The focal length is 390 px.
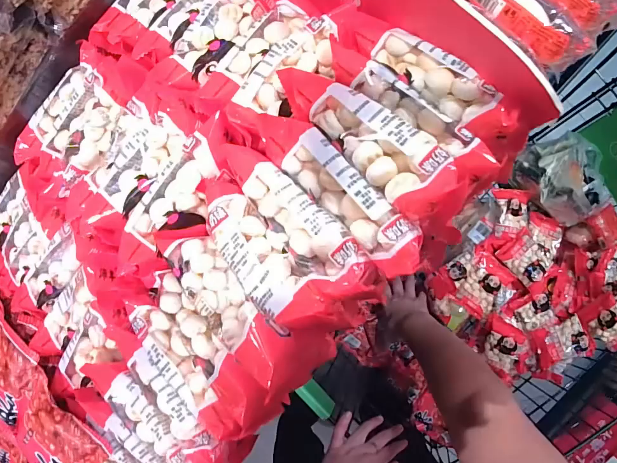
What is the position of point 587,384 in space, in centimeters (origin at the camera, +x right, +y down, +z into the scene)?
(93.5, 50.2, 99.2)

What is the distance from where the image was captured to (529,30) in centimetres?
16.5

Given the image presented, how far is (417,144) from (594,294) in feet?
1.984

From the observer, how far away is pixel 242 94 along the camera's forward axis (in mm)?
193

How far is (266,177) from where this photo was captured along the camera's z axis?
7.27 inches

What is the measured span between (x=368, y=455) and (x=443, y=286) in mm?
332

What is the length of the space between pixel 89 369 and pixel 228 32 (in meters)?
0.217

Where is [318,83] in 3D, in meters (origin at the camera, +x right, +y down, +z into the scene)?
(0.003, -0.071, 0.177)

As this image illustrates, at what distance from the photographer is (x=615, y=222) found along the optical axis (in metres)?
0.533

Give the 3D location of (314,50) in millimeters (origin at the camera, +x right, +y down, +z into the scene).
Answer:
(1, -98, 196)

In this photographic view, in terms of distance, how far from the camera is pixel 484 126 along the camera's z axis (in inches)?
6.08

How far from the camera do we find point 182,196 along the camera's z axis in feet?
0.705

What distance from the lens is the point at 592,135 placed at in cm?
55.3

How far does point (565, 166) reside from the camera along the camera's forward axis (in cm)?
56.9

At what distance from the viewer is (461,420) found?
358 millimetres
